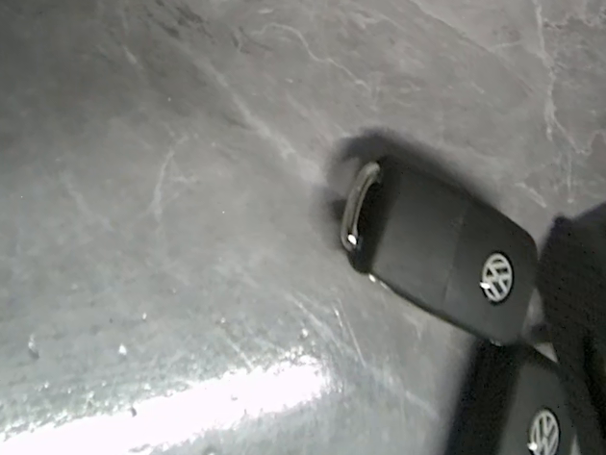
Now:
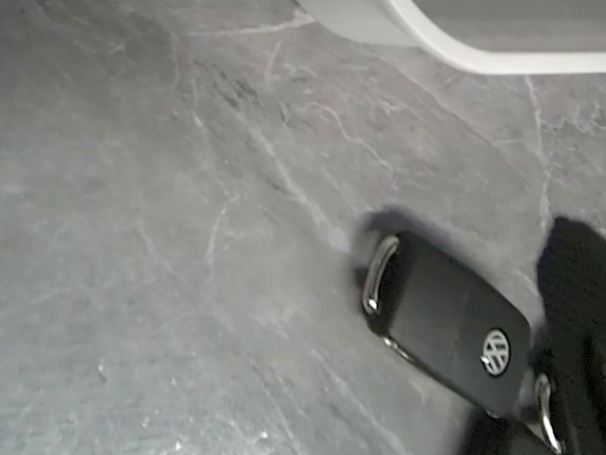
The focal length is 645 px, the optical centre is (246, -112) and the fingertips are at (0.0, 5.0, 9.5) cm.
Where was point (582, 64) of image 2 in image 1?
out of view
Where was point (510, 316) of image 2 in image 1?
[512, 237]
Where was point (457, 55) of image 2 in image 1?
out of view
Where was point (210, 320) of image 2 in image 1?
[162, 277]
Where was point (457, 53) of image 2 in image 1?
out of view
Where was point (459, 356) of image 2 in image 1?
[455, 286]
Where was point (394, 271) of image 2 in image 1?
[376, 203]
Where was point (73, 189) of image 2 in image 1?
out of view
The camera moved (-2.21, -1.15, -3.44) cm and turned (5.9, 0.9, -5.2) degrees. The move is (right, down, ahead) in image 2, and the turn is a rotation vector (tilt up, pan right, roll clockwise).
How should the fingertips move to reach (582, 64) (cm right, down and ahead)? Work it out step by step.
In image 1: out of view, so can't triangulate
Estimated depth ~ 18.8 cm
Right of the camera ~ 9.9 cm
Down from the camera ~ 4.8 cm
From the fingertips = (right, down, depth) - fingertips = (9.9, 4.8, 18.8) - (0.0, 5.0, 9.5) = (9.9, -0.2, 9.3) cm
Between the fingers? no
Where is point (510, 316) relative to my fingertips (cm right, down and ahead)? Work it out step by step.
In image 1: (512, 237)
Lens distortion: small, but non-square pixels can throw off triangulation
Estimated depth ~ 21.8 cm
Right of the camera ~ 9.0 cm
Down from the camera ~ 13.6 cm
From the fingertips = (right, down, depth) - fingertips = (9.0, 13.6, 21.8) - (0.0, 5.0, 9.5) = (9.0, 8.6, 12.3) cm
Between the fingers? no
